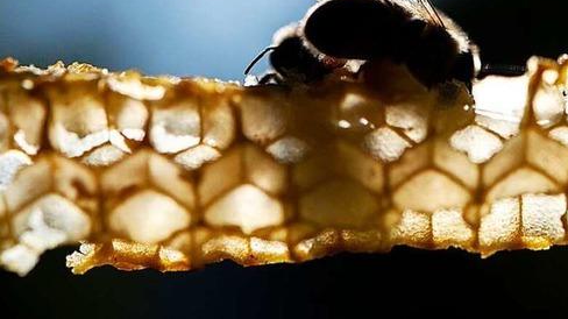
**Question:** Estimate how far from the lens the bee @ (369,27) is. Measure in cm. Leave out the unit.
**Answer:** 10.5

